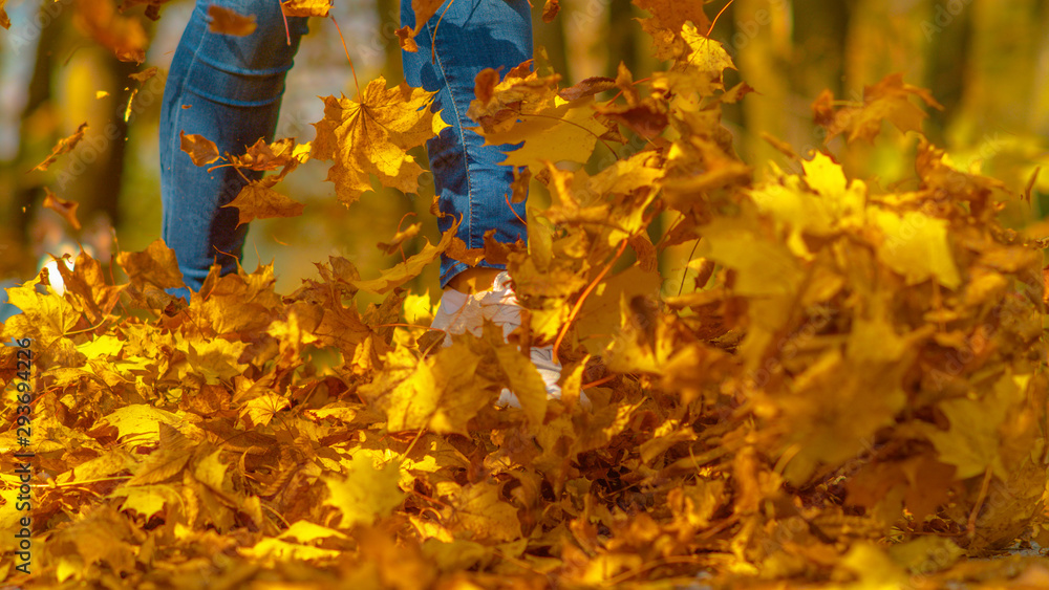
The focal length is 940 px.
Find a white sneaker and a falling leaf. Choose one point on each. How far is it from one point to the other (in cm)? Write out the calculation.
White sneaker: pixel (501, 315), depth: about 100.0 cm
Falling leaf: pixel (376, 137), depth: about 100.6 cm
Gap in the image plane: about 23.3 cm
Depth gap = 100.6 - 100.0 = 0.6 cm
Straight-line distance = sqrt(gap in the image plane^2 + depth gap^2) = sqrt(23.3^2 + 0.6^2) = 23.3 cm
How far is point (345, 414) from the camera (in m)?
1.01
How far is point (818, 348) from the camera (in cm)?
64.5
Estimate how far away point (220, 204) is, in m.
1.29
